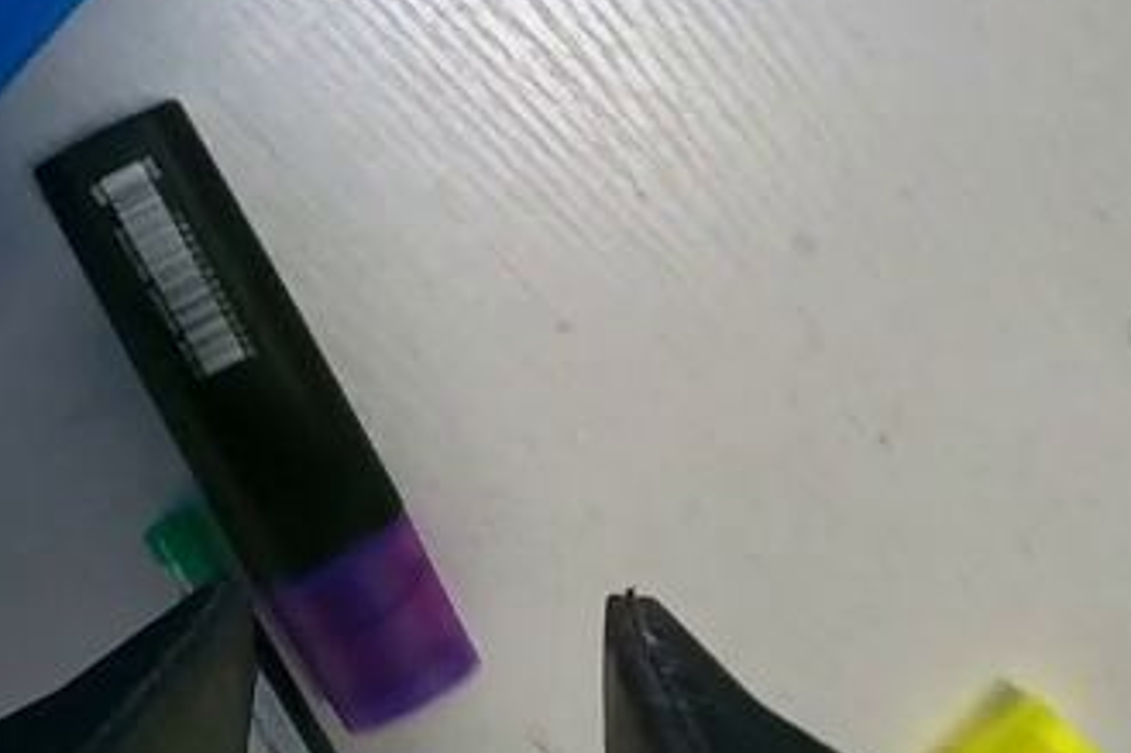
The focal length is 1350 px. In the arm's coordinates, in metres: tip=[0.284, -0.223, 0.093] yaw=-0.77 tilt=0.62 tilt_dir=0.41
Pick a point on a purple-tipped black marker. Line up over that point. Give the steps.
Purple-tipped black marker: at (300, 493)
Going straight down, the gripper lands at: (328, 438)
Error right in the image ≈ -0.004 m
Error up in the image ≈ -0.008 m
Image right, in the arm's axes = (cos(yaw), sin(yaw)) = (cos(-0.77), sin(-0.77)) = (0.718, -0.696)
Image up, in the arm's axes = (-sin(yaw), cos(yaw)) = (0.696, 0.718)
Move = error right * image right + error up * image up = -0.004 * (0.718, -0.696) + (-0.008) * (0.696, 0.718) = (-0.008, -0.003) m
New position = tip + move = (0.284, -0.223) + (-0.008, -0.003) = (0.276, -0.226) m
Distance to move = sqrt((-0.008)^2 + (-0.003)^2) = 0.009 m
Lined up before moving (within 0.02 m)? 0.009 < 0.02, so yes
